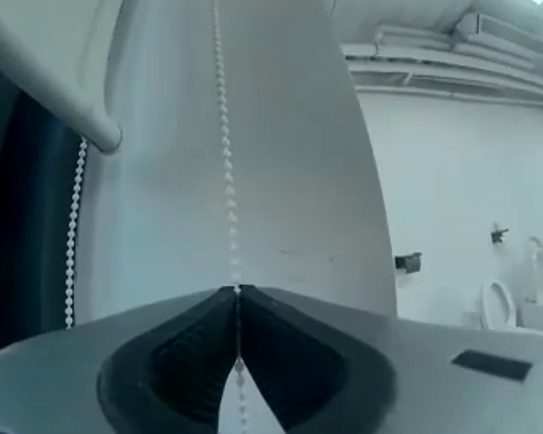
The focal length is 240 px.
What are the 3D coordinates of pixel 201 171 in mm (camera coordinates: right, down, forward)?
(-48, -31, 161)

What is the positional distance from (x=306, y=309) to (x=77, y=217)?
0.163 metres

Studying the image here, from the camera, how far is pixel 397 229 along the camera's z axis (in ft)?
5.779

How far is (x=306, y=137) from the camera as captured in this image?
171 mm

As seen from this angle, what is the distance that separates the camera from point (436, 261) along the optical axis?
1.765 metres

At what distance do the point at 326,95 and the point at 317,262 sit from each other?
0.127m

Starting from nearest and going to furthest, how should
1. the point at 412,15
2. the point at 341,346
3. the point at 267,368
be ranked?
the point at 341,346 < the point at 267,368 < the point at 412,15

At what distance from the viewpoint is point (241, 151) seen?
16.5cm

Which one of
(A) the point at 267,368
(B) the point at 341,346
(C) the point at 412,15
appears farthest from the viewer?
(C) the point at 412,15

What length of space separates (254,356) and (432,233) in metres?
2.117

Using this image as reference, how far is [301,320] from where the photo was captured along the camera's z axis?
0.278 feet

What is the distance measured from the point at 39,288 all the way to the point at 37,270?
1.1 centimetres

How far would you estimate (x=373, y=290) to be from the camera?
163 mm

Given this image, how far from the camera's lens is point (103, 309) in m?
0.142

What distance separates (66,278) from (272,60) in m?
0.232

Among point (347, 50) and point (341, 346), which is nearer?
point (341, 346)

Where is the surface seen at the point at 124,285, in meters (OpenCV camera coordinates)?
(-0.097, 0.050, 0.146)

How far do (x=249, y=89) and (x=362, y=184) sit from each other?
111 mm

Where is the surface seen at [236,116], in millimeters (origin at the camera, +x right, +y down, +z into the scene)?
(-25, -74, 168)

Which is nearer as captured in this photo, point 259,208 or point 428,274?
point 259,208

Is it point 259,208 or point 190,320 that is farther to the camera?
point 259,208

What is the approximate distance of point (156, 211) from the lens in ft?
0.506

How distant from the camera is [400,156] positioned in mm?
1864
